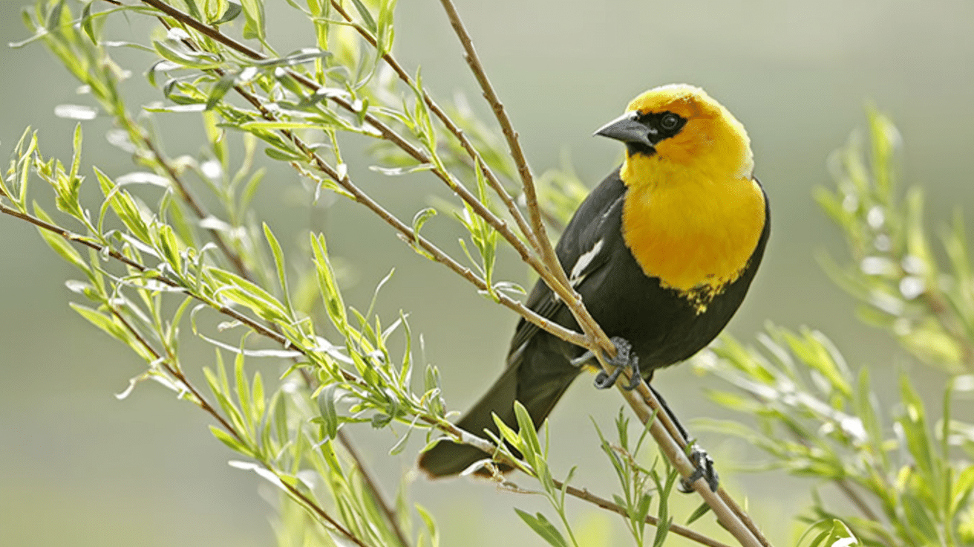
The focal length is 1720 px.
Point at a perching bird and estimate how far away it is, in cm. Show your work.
Pixel: (641, 256)
Endpoints: (439, 476), (740, 125)
Size in the image = sqrt((740 - 439)^2 + (476 - 125)^2) = 462 px
Physical size: about 18.5 cm
Depth = focal length * physical size / size in the image = 1720 * 18.5 / 462 = 68.9 cm
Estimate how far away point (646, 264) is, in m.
0.677
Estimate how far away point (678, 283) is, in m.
0.674
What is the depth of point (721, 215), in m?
0.668
